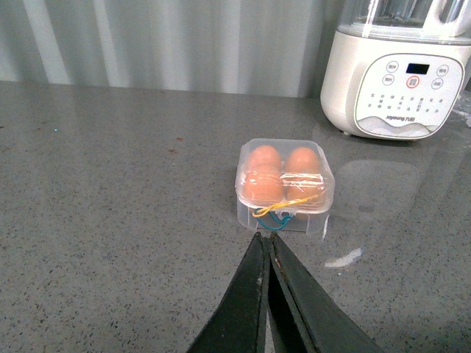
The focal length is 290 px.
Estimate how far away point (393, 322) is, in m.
0.22
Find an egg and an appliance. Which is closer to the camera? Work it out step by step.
Egg: pixel (263, 154), depth ~ 32.7 cm
Appliance: pixel (401, 53), depth ~ 42.0 cm
Depths: 32.7 < 42.0
Answer: egg
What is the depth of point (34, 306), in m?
0.22
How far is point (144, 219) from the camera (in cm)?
30.9
